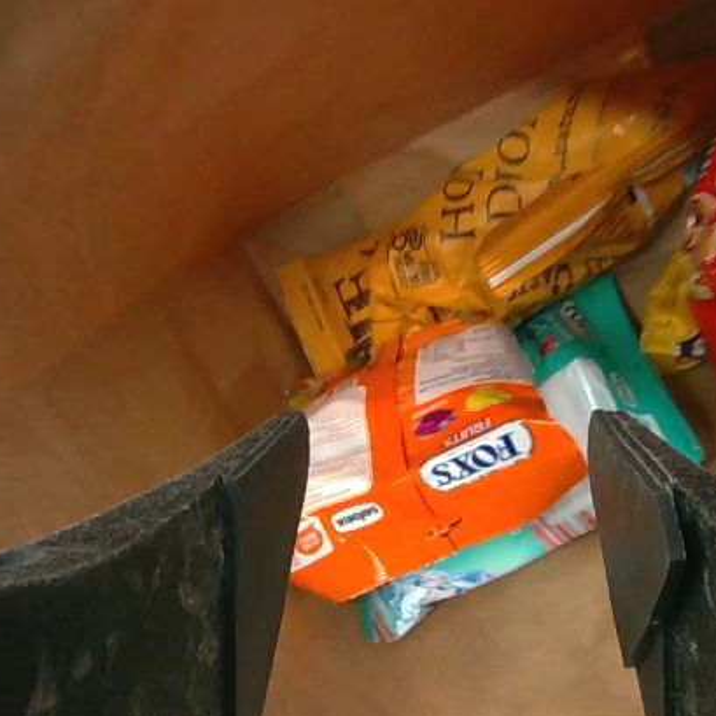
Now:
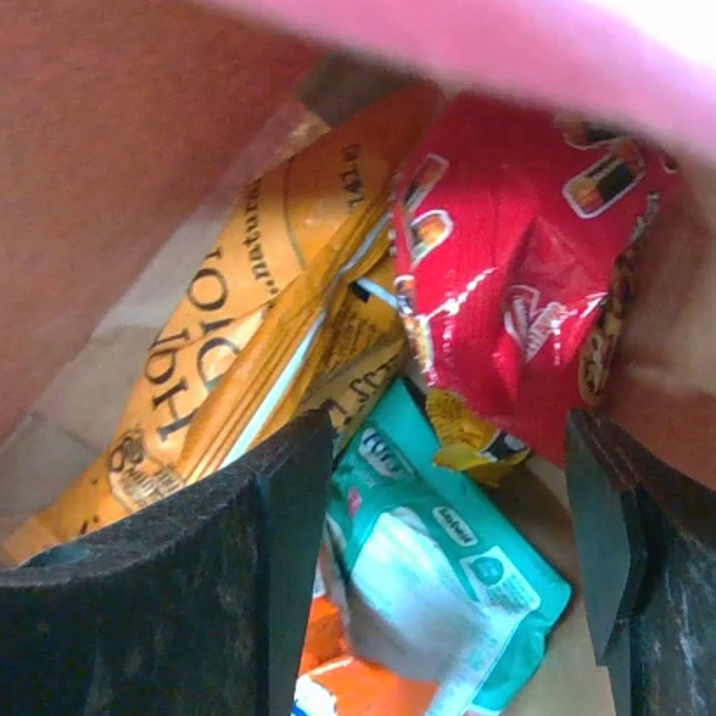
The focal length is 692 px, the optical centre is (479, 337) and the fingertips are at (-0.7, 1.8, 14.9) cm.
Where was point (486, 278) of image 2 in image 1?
out of view
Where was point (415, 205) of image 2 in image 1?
out of view
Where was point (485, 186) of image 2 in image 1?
out of view
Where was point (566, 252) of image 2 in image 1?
out of view
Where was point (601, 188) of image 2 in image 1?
out of view
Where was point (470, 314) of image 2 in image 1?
out of view
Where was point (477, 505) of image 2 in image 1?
[645, 381]
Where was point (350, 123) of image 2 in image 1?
[673, 67]
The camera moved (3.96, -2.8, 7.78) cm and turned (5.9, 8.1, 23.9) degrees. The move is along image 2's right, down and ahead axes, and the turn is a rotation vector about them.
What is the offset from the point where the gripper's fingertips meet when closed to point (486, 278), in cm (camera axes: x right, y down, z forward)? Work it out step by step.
Match in image 1: out of view, so can't triangulate
Depth ~ 14.6 cm
Right of the camera = (x - centre x) * depth / focal length = (486 - 479) * 14.6 / 692 = 0.1 cm
Down from the camera = (y - centre y) * depth / focal length = (278 - 337) * 14.6 / 692 = -1.2 cm
Offset = (right, down, depth) - fingertips = (0.1, -1.2, 14.6) - (-0.7, 1.8, 14.9) = (0.8, -3.0, -0.3) cm
Between the fingers? no
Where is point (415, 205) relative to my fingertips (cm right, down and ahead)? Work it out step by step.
Match in image 1: out of view, so can't triangulate
Depth ~ 15.6 cm
Right of the camera = (x - centre x) * depth / focal length = (415 - 479) * 15.6 / 692 = -1.4 cm
Down from the camera = (y - centre y) * depth / focal length = (205 - 337) * 15.6 / 692 = -3.0 cm
Offset = (right, down, depth) - fingertips = (-1.4, -3.0, 15.6) - (-0.7, 1.8, 14.9) = (-0.7, -4.8, 0.7) cm
Between the fingers? no
